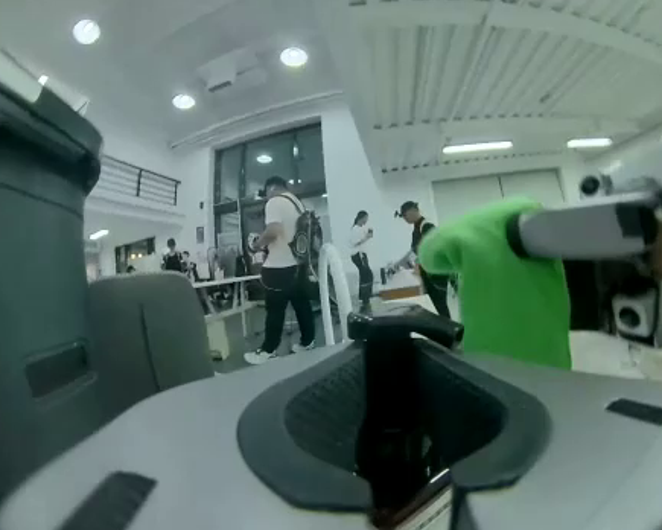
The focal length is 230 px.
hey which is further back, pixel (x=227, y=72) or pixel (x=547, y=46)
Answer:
Pixel (x=227, y=72).
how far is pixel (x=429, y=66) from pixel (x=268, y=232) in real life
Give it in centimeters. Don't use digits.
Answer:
Two hundred twenty-two centimetres.
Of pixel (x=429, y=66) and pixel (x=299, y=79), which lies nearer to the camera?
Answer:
Pixel (x=429, y=66).
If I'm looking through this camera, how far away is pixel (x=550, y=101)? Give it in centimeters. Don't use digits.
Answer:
One hundred seventy-one centimetres.
